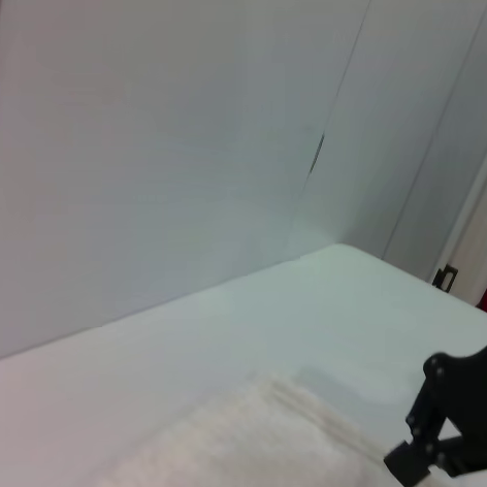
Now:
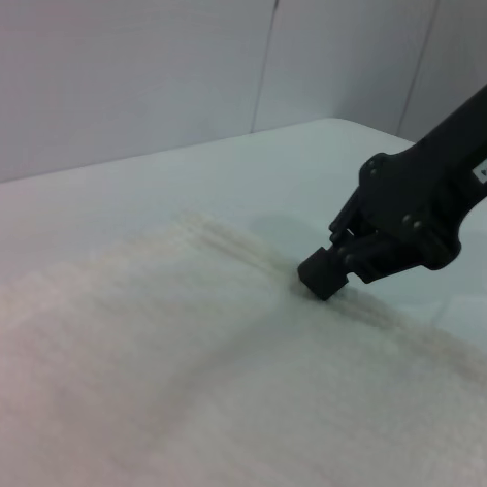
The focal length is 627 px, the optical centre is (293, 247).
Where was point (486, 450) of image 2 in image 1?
out of view
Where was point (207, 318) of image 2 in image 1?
[284, 471]
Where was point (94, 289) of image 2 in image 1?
[195, 439]
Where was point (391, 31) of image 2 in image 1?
[394, 169]
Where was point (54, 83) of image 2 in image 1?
[151, 244]
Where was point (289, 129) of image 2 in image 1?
[307, 255]
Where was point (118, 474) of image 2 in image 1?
out of view
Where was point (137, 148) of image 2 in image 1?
[196, 284]
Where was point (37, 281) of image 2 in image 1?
[151, 430]
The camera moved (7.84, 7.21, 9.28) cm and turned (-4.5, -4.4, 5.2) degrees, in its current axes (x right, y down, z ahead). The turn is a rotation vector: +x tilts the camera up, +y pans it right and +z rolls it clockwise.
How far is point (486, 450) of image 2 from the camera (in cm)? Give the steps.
Match in image 1: out of view, so can't triangulate
Depth by eye ≈ 26.4 cm
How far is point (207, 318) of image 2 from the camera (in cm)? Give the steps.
Match in image 1: (284, 471)
Lens distortion: small
Corrected for the turn = (284, 471) rotated by (4.5, 4.4, -5.2) degrees = (350, 415)
Parallax in x = 350 - 207 = 143 px
Pixels from centre = 350 - 293 = 57 px
Depth = (focal length * move right - pixels from centre * move ahead) / parallax = (627 * 7.84 - 57 * 9.28) / 143 = (4915.68 - 528.96) / 143 = 4386.72 / 143 = 30.7 cm
